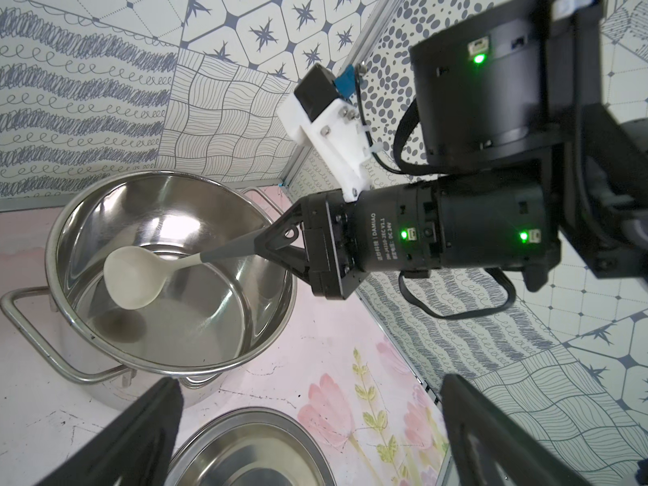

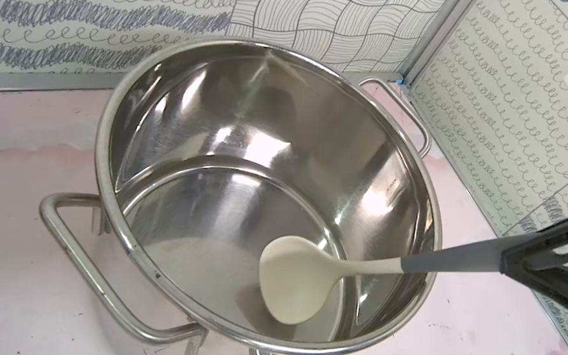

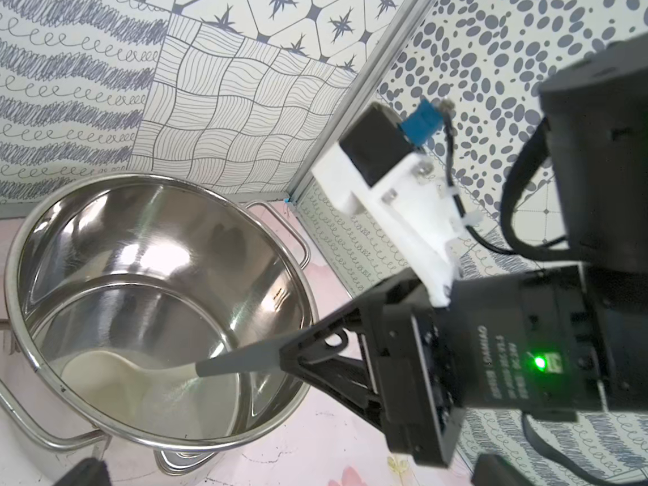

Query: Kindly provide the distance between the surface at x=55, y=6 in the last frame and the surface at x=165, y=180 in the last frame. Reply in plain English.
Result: I get 18.4cm.
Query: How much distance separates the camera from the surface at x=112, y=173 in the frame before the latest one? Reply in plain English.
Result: The surface at x=112, y=173 in the frame before the latest one sits about 30.1cm away.
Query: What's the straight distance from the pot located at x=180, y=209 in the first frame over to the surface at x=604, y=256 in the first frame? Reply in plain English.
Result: It's about 45.7cm.
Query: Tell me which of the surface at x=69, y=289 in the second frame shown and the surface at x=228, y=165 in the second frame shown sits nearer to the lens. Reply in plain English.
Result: the surface at x=69, y=289 in the second frame shown
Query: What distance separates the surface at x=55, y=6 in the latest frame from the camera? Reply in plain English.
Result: 35.6cm.
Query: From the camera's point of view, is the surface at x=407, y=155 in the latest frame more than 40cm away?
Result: no
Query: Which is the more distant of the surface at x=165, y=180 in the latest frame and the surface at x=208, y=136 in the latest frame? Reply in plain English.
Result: The more distant is the surface at x=208, y=136 in the latest frame.
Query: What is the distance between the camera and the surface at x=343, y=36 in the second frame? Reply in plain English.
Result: The camera is 67.3cm from the surface at x=343, y=36 in the second frame.
